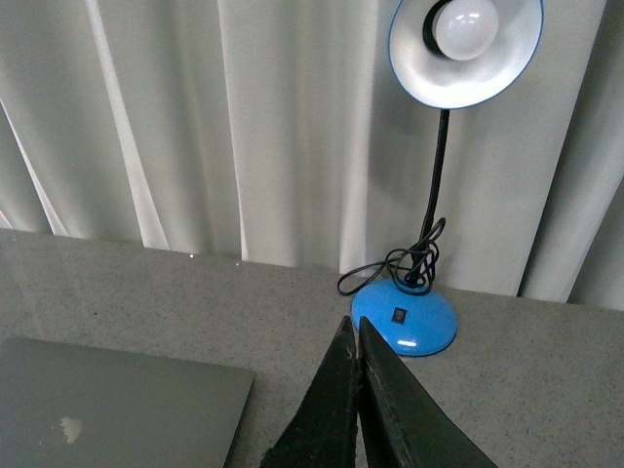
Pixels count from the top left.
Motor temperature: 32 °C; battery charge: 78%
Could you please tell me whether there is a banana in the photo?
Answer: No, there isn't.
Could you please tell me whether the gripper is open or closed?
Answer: It appears closed.
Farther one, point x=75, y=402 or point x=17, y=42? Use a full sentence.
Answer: Seen from the camera, of point x=75, y=402 and point x=17, y=42 the further one is point x=17, y=42.
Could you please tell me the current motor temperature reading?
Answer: 32 °C
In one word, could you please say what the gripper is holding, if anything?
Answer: Nothing
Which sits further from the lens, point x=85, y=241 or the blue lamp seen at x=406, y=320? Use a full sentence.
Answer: Of the pair the blue lamp seen at x=406, y=320 and point x=85, y=241, the one farther out is point x=85, y=241.
